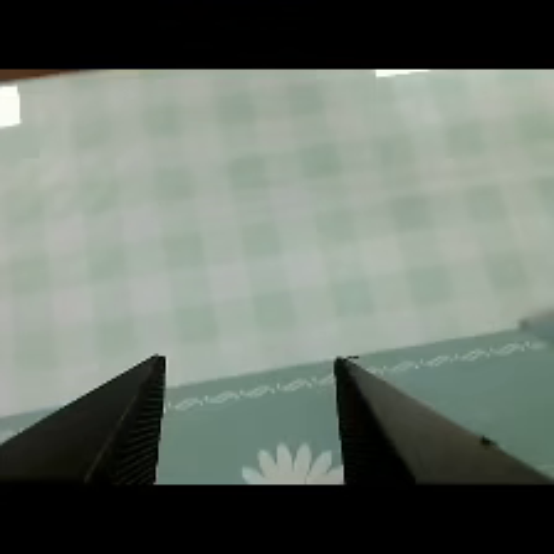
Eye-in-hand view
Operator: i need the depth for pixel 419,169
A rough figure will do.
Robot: The camera is 62 cm from pixel 419,169.
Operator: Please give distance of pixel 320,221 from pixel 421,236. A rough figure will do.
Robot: About 10 cm, straight-line.
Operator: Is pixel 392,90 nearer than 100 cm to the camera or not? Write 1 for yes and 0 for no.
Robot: 1
